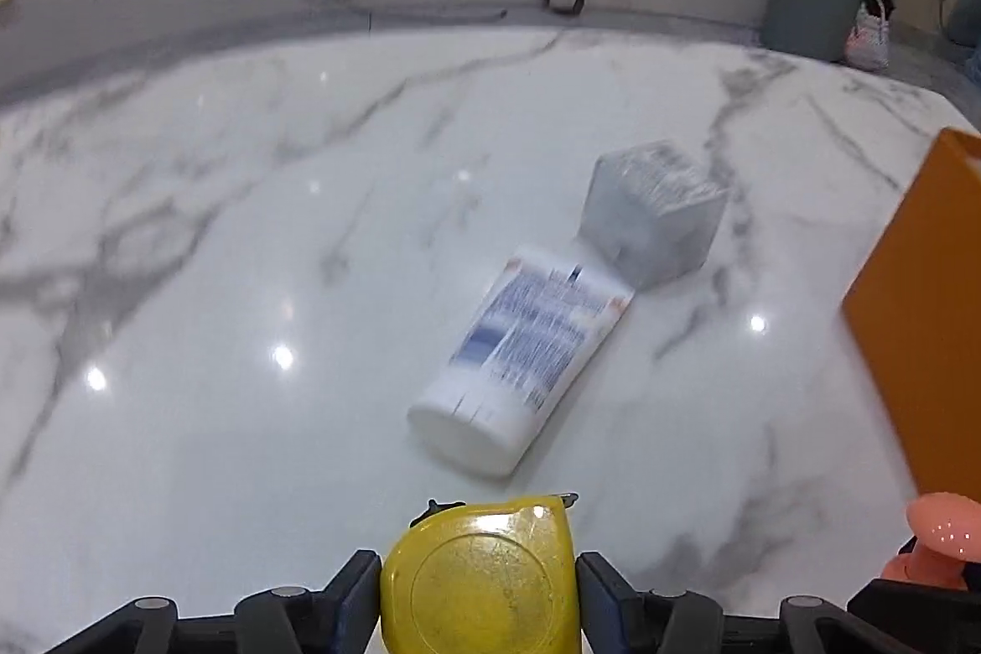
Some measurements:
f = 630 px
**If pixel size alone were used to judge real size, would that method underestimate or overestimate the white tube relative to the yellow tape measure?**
underestimate

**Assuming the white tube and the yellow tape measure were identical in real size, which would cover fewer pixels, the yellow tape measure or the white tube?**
the white tube

